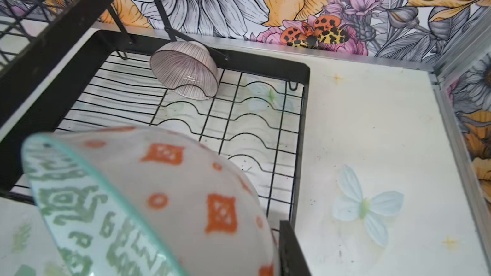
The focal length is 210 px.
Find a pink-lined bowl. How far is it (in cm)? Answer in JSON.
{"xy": [185, 72], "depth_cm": 40.1}
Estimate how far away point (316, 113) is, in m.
0.404
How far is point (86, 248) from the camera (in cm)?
10.6
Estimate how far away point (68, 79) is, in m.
0.363
